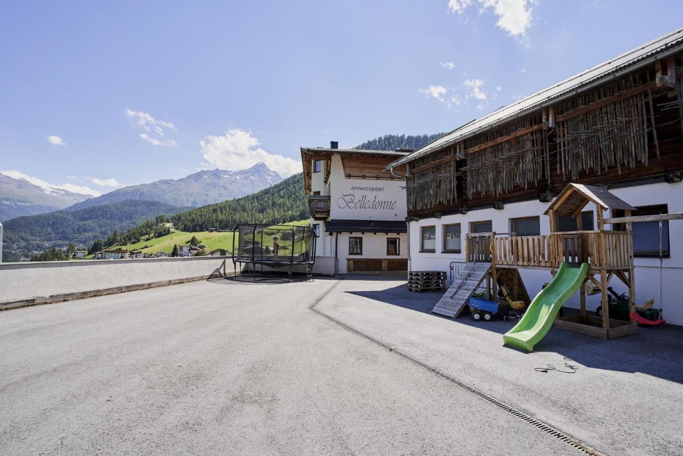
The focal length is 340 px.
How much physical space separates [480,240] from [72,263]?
14.8 meters

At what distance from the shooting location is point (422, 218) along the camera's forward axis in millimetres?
19297

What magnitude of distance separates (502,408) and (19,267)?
13837 mm

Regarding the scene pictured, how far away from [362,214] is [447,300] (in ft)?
61.1

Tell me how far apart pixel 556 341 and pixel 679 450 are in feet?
14.2

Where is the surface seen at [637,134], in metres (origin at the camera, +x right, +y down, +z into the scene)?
(8.36, -2.64, 9.48)

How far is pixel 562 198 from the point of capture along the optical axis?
890 centimetres

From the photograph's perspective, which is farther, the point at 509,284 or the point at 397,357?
the point at 509,284

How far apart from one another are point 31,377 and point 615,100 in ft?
49.0

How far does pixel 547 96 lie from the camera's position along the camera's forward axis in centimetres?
1287

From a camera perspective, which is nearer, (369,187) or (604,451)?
(604,451)

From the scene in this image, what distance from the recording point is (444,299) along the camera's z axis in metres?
11.0

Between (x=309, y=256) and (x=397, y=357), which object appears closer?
(x=397, y=357)

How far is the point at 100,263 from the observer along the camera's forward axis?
13570mm

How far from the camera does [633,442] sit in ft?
11.4

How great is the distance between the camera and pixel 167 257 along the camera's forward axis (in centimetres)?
1806

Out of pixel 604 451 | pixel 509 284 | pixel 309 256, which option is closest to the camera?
pixel 604 451

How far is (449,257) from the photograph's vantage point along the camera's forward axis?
677 inches

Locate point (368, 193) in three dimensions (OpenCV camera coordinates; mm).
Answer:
(2338, -2986, 29188)

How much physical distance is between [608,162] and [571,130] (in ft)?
5.57

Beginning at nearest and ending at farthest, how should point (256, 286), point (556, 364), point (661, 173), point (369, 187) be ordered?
point (556, 364) → point (661, 173) → point (256, 286) → point (369, 187)

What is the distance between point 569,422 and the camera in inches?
153

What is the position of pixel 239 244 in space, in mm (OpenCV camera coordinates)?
(-6800, 1083, 22391)
